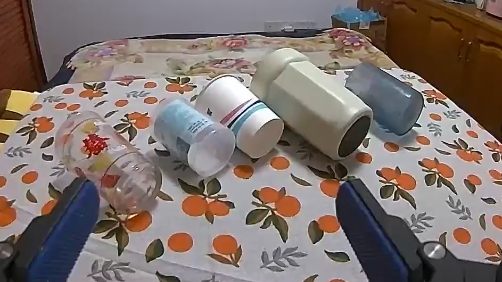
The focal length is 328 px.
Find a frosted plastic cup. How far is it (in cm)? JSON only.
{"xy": [193, 136], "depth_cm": 30.5}
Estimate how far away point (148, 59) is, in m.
1.298
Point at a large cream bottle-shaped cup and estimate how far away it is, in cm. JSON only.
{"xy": [309, 107], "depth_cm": 33.4}
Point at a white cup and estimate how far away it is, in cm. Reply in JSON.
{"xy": [241, 120], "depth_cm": 33.5}
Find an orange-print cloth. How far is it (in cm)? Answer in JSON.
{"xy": [222, 250], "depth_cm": 24.2}
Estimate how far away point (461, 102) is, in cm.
134.3
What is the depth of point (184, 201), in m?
0.292
